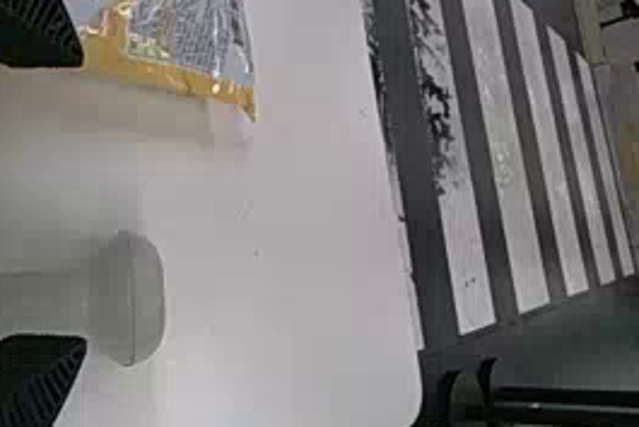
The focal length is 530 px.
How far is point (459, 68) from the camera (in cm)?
282.9
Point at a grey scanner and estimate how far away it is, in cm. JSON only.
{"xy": [129, 300], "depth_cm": 24.8}
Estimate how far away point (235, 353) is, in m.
0.372
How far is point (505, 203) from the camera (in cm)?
294.6
